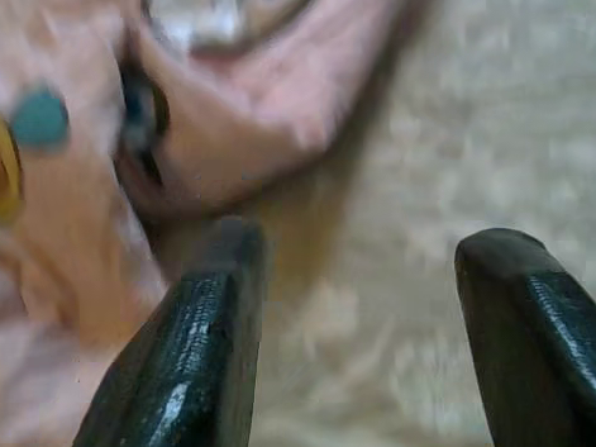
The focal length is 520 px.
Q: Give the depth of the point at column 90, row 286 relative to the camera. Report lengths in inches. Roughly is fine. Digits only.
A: 11
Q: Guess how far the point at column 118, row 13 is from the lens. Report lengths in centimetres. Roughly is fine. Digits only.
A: 40
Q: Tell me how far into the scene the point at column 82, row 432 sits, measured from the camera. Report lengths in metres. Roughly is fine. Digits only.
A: 0.06
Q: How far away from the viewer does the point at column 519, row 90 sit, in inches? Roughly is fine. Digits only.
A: 16
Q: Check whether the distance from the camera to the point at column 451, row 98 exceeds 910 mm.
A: no
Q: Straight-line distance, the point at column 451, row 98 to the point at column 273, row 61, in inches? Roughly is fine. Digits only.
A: 6
